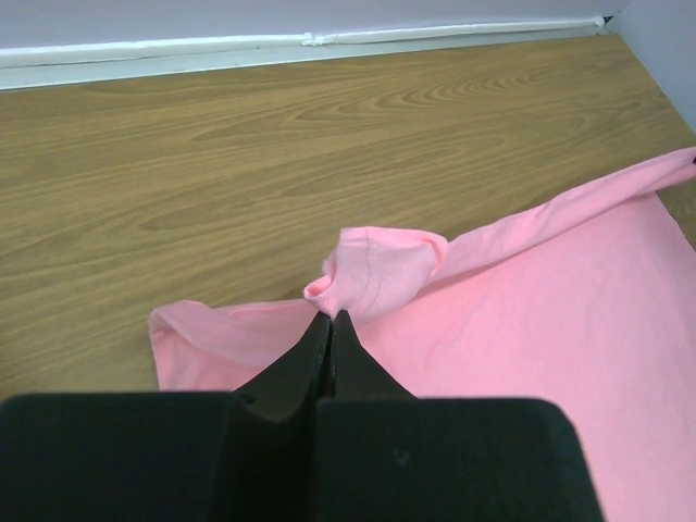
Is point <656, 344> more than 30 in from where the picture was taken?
no
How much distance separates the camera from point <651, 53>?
~26.3 in
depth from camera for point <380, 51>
~19.8 in
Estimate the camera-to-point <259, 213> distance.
~13.9 in
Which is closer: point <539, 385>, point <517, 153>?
point <539, 385>
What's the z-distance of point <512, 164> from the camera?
~18.7 in
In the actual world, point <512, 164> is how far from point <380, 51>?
~8.1 in
